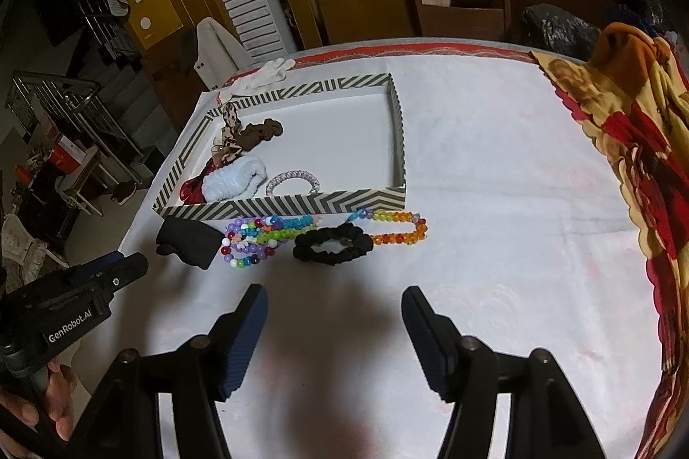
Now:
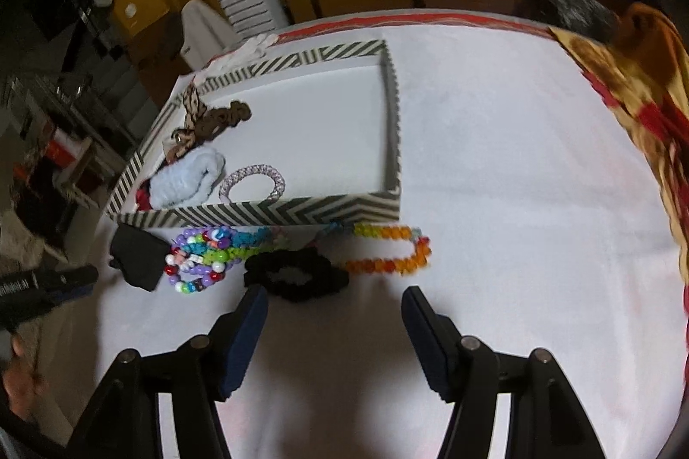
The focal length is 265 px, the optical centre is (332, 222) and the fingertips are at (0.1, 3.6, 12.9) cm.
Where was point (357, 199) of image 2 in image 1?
[377, 192]
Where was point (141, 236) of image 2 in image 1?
[196, 224]
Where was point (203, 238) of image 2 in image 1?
[255, 224]
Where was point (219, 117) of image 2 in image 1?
[258, 131]
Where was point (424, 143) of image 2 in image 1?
[420, 157]
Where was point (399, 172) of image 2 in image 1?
[404, 175]
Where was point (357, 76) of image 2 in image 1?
[367, 102]
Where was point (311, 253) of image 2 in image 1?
[347, 229]
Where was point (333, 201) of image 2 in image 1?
[360, 194]
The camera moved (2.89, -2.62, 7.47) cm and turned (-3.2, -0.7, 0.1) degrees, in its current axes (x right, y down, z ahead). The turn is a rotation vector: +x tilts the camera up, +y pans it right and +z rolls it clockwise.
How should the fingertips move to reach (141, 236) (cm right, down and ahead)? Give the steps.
Match in image 1: (196, 224)
Lens distortion: too large to triangulate
Depth by eye ≈ 20.7 cm
Right of the camera ≈ -18.4 cm
Down from the camera ≈ 1.4 cm
From the fingertips = (right, down, depth) - fingertips = (-18.4, 1.4, 20.7) - (0.1, 3.6, 12.9) = (-18.5, -2.2, 7.8) cm
Would the fingertips close on that exact spot? no
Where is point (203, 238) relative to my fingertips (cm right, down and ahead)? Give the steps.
Match in image 1: (255, 224)
Lens distortion: too large to triangulate
Depth by eye ≈ 20.2 cm
Right of the camera ≈ -10.7 cm
Down from the camera ≈ 1.4 cm
From the fingertips = (right, down, depth) - fingertips = (-10.7, 1.4, 20.2) - (0.1, 3.6, 12.9) = (-10.8, -2.2, 7.3) cm
Would the fingertips close on that exact spot? no
